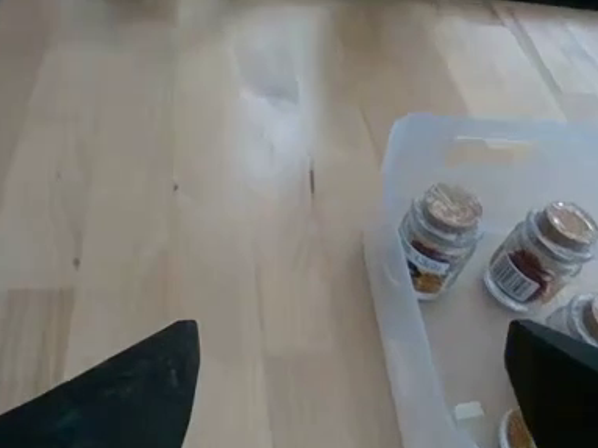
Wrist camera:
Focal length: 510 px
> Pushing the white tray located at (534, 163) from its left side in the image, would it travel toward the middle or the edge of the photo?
The edge
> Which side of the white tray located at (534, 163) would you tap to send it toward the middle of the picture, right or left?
Right
